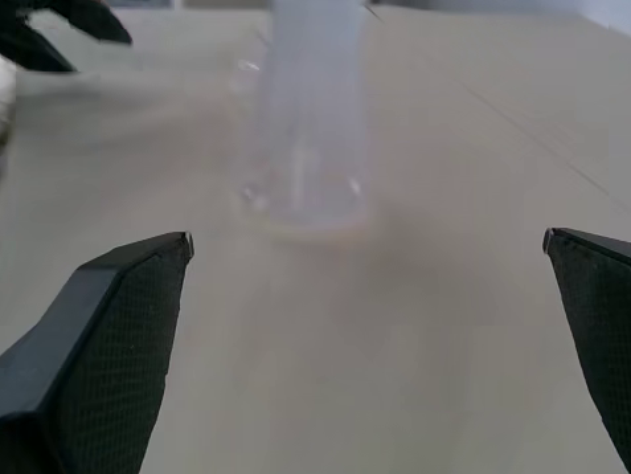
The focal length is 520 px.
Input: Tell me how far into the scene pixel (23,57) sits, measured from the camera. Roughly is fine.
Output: 0.36 m
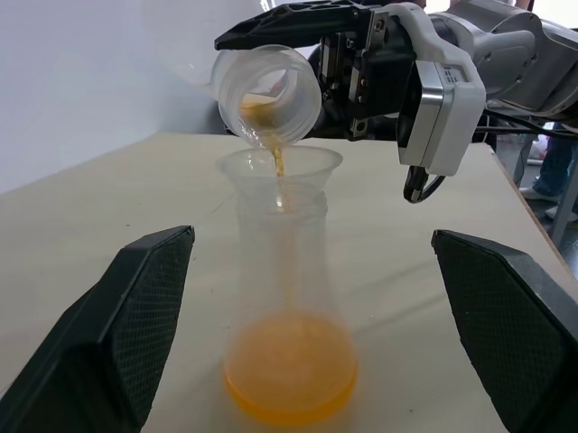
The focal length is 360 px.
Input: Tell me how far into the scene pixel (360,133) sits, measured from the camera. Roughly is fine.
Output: 0.21 m
